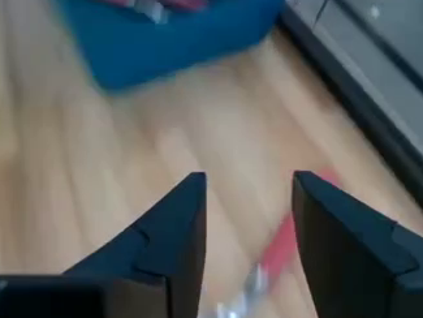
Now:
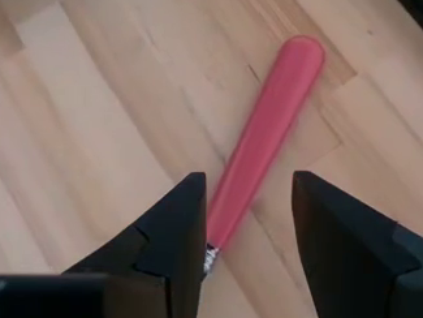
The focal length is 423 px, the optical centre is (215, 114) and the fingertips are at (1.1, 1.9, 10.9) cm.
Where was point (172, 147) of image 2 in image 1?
[244, 225]
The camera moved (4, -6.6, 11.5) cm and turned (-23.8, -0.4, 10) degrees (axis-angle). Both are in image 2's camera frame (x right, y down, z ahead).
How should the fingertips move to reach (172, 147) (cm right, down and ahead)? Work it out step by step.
Same point in image 1: (244, 225)
Lens distortion: small
With the camera's turn undone = (244, 225) rotated by (23.8, 0.4, -10) degrees = (250, 40)
Shift in y = 40 - 147 = -107 px
Pixels from centre = 40 - 114 = -74 px
Depth = (focal length * move down - pixels from centre * move ahead) / shift = (423 * (-6.6) - (-74) * 11.5) / (-107) = (-2791.8 - (-851)) / (-107) = -1940.8 / (-107) = 18.1 cm
Right of the camera = (x - centre x) * depth / focal length = (172 - 215) * 18.1 / 423 = -1.8 cm
Down from the camera = (y - centre y) * depth / focal length = (147 - 114) * 18.1 / 423 = 1.4 cm
From the fingertips = (right, down, depth) - fingertips = (-1.8, 1.4, 18.1) - (1.1, 1.9, 10.9) = (-2.9, -0.5, 7.2) cm
Between the fingers? no
